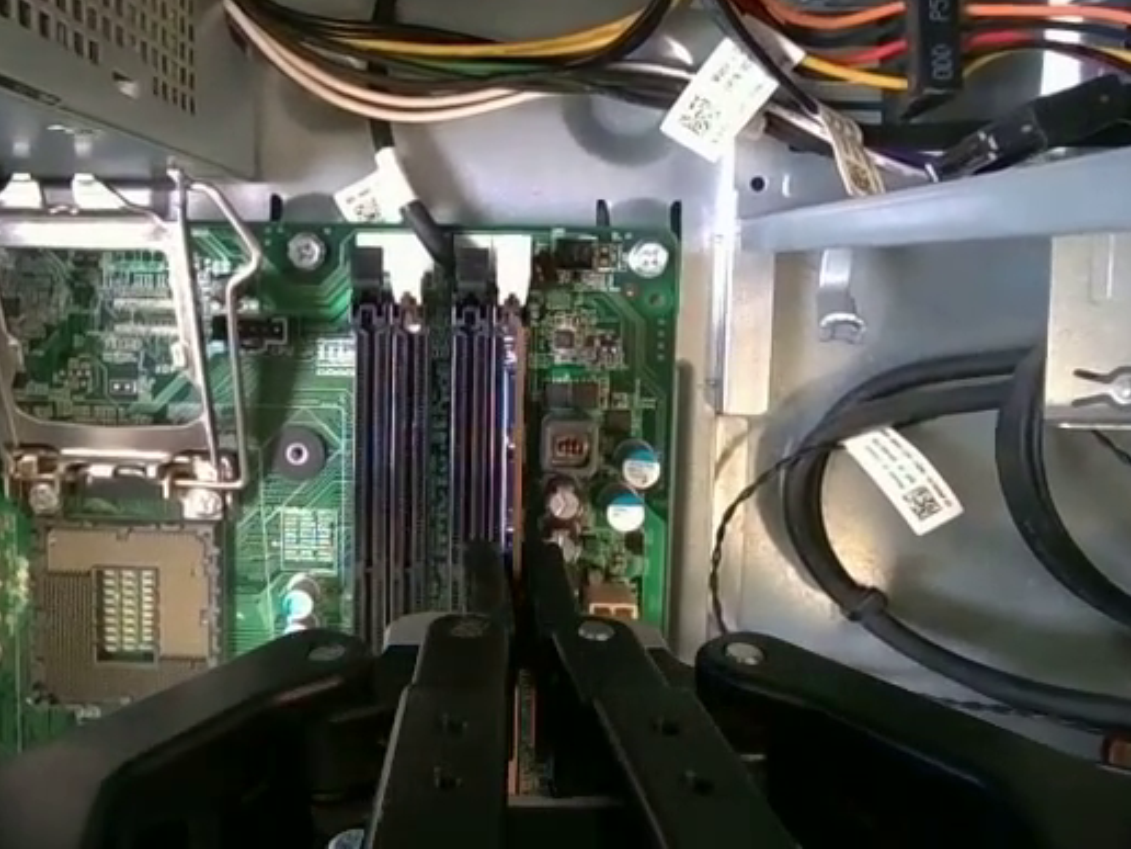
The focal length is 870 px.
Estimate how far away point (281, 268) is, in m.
0.185
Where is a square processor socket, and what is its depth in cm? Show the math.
Position in the image: (128, 617)
Endpoints: (36, 614), (220, 614)
Span in pixels = 220 - 36 = 184 px
True span ~ 4.1 cm
Distance from the camera = focal length * true span / span in pixels = 870 * 4.1 / 184 = 19.4 cm
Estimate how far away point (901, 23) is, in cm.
15.8
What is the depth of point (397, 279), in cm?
17.0
